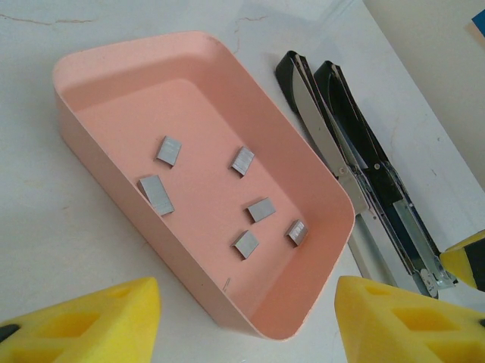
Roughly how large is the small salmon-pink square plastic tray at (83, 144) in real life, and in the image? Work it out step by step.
Real span ~ 18.1 cm
Edges: (105, 45), (316, 299)
Apparent span = sqrt((316 - 105)**2 + (299 - 45)**2) = 330 px
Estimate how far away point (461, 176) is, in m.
0.525
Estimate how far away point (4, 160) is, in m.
0.149
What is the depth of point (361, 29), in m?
0.575
